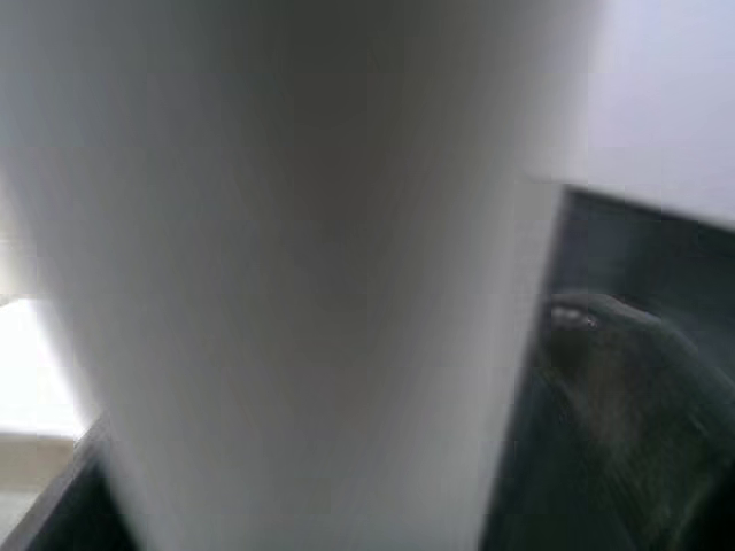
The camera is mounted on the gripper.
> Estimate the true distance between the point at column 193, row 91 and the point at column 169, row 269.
1.9cm
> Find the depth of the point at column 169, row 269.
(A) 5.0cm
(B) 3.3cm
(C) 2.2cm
A
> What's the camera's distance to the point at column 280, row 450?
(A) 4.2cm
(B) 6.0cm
B
